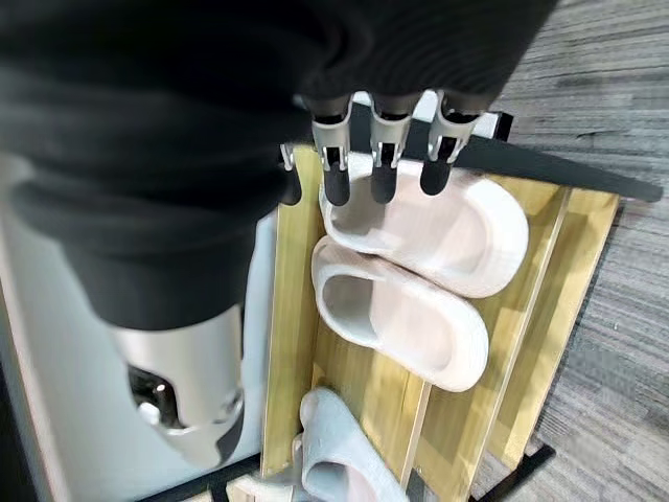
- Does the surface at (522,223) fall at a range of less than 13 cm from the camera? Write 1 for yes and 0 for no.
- 0
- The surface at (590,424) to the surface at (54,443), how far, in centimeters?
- I'd say 83.4 cm.
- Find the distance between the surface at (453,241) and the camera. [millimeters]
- The depth is 291 mm.
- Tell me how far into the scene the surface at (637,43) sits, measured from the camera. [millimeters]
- Roughly 499 mm from the viewpoint.
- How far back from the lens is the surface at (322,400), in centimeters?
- About 48.3 cm from the camera.
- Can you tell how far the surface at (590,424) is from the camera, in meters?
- I'd say 0.605 m.
